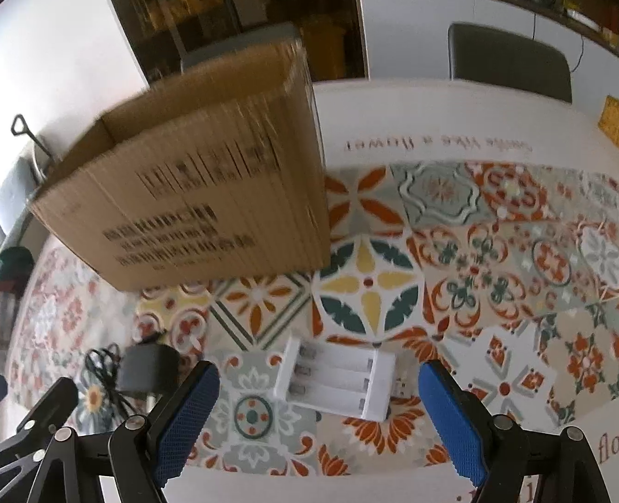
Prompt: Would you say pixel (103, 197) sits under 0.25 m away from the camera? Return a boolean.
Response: True

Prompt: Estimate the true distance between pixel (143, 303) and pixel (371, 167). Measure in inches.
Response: I'd say 11.2 in.

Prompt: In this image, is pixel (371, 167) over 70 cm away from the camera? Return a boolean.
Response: False

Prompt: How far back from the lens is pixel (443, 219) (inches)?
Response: The depth is 9.7 in.

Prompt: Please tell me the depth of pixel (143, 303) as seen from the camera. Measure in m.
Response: Looks like 0.253 m.

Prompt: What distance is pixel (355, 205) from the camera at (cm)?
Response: 27.3 cm.

